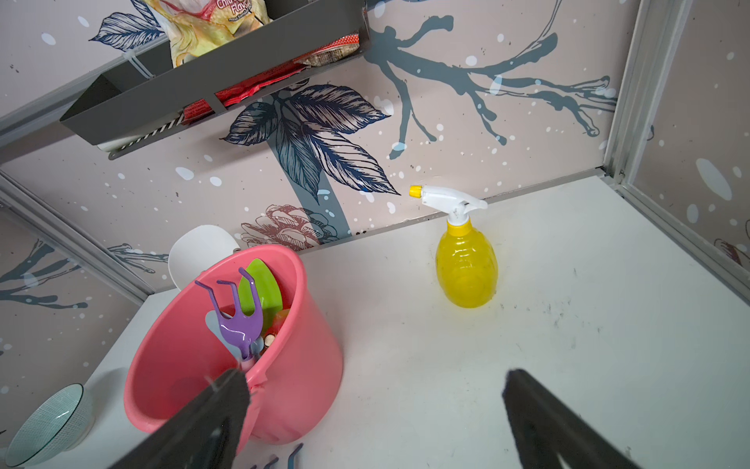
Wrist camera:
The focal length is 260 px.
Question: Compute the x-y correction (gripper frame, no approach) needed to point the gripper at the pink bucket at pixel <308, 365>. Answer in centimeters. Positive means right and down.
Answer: -8.1, 17.8

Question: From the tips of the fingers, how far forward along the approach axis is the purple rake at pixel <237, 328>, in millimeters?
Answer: 197

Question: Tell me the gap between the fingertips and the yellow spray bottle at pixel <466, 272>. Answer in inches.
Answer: 11.5

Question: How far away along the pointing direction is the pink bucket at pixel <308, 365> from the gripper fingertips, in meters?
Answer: 0.145

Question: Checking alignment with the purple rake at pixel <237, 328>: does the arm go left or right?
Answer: left

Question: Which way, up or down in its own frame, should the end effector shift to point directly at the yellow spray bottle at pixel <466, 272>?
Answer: down

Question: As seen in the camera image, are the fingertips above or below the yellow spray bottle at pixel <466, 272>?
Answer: below

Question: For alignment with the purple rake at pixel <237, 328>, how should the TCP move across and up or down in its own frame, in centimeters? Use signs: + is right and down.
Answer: -18.8, 17.7

